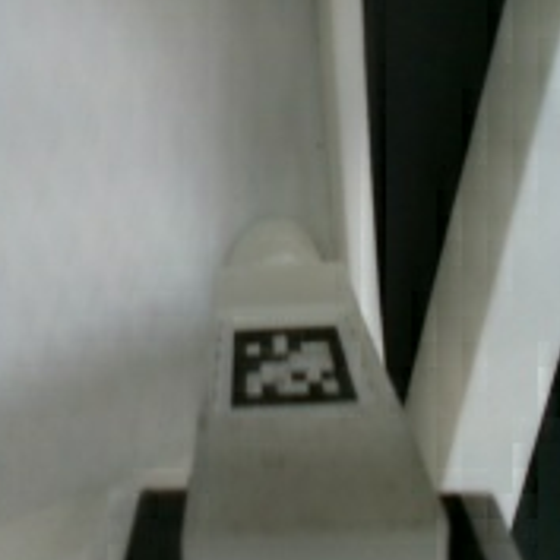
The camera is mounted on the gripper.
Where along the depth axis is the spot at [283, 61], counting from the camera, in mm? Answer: 138 millimetres
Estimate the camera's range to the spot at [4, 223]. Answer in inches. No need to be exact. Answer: 5 inches
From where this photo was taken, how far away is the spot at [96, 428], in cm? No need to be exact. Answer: 15 centimetres
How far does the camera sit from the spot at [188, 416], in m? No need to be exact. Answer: 0.15 metres
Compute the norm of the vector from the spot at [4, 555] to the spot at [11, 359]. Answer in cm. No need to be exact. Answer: 3 centimetres
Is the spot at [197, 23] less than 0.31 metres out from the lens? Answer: yes
